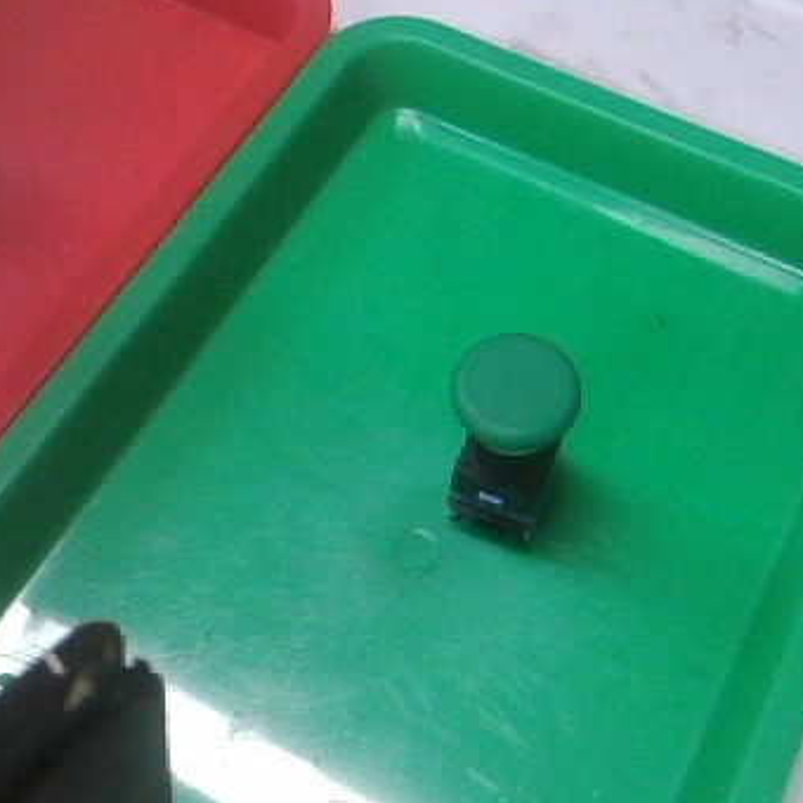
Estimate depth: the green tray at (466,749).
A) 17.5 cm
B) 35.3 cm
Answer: B
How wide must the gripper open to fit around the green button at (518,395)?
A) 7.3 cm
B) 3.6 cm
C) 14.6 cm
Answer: B
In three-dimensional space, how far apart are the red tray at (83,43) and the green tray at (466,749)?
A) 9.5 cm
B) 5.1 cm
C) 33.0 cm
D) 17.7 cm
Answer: C
